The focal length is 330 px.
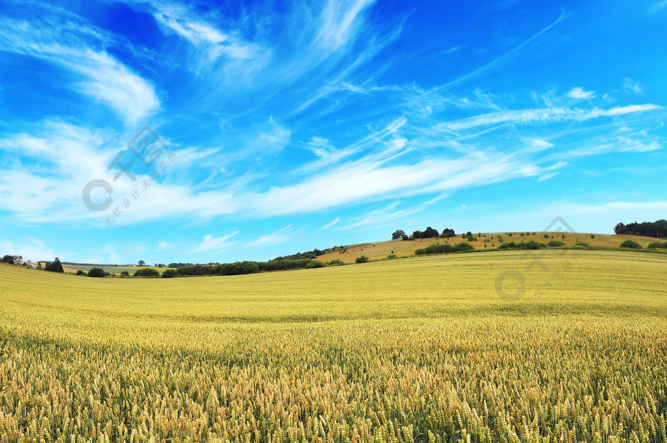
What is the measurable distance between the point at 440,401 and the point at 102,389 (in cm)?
319

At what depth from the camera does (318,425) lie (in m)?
2.21

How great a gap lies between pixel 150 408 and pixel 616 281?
96.3 feet

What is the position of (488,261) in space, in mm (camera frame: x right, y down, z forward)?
(18558, 4824, 39875)

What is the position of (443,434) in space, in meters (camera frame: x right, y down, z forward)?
(0.73, 1.42, 2.22)

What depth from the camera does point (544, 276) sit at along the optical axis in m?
28.1

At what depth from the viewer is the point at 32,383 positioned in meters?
3.38

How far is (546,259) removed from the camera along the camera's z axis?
1599 inches

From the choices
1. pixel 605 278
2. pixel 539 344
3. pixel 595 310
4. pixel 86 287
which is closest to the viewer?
pixel 539 344

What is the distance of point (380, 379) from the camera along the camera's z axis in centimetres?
316

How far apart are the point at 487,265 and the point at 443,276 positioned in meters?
10.0

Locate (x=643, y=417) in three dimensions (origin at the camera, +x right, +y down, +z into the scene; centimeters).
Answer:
(225, 143, 242)

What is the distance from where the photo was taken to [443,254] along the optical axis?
5744 centimetres

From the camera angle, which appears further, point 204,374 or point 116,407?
point 204,374

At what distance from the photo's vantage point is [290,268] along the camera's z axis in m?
67.7

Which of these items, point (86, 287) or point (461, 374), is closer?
point (461, 374)

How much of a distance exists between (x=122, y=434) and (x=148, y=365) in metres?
1.49

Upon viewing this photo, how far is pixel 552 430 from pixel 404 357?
176cm

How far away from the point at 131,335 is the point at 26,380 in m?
2.24

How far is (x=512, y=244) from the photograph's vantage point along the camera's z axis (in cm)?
5584

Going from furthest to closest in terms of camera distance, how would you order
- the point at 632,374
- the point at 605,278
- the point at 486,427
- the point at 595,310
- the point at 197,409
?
the point at 605,278 > the point at 595,310 > the point at 632,374 > the point at 197,409 > the point at 486,427

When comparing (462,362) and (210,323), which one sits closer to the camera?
(462,362)

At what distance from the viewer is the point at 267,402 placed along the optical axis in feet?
8.52
